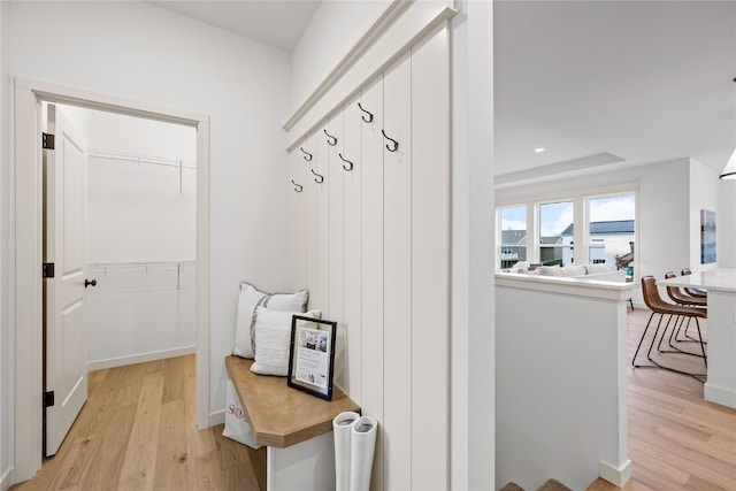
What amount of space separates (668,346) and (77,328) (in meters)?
5.54

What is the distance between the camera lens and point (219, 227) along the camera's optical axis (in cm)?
220

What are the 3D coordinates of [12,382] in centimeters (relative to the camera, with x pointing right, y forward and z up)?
(-178, 166, -69)

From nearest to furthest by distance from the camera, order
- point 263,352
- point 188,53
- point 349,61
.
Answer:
point 349,61
point 263,352
point 188,53

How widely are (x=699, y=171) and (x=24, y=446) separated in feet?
28.9

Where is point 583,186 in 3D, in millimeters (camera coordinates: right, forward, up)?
(4260, 6559, 1159)

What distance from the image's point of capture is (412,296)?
1.16 meters

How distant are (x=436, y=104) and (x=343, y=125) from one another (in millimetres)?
681

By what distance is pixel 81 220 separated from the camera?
7.74 feet

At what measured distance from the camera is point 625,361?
1639mm

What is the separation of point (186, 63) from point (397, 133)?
5.66 feet

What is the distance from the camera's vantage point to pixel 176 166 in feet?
11.3

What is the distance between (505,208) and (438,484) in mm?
8038

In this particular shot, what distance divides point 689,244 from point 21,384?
778cm

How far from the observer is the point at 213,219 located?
2.18 m

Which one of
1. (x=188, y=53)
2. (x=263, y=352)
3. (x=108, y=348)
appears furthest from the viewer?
(x=108, y=348)

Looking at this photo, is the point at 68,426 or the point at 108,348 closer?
the point at 68,426

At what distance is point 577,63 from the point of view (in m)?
2.72

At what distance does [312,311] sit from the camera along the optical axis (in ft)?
6.10

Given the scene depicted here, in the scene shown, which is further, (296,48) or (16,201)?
(296,48)

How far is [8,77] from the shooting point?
1.66 meters

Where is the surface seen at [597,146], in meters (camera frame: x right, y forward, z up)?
(3.43, 4.96, 1.48)

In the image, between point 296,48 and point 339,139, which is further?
point 296,48
